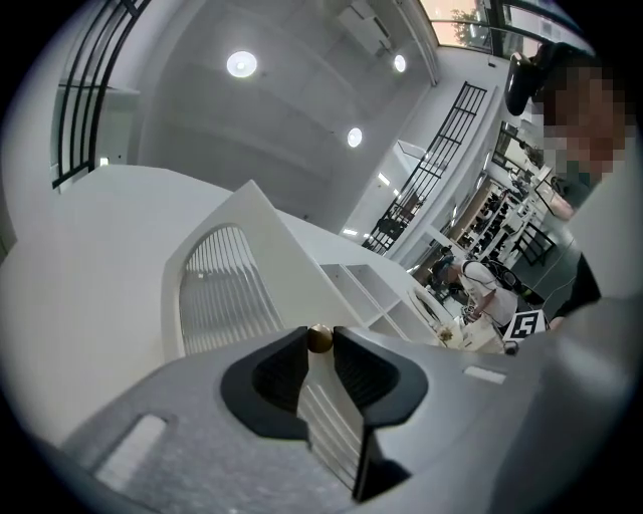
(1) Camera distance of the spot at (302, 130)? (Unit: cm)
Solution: 334 centimetres
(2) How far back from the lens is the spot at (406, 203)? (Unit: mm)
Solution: 4354 millimetres
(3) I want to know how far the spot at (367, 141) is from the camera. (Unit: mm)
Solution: 4135 millimetres
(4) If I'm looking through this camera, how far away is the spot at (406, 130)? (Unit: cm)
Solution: 395 centimetres
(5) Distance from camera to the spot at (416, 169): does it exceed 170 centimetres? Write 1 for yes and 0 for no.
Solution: 1
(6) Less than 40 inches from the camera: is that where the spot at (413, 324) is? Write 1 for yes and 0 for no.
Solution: 1
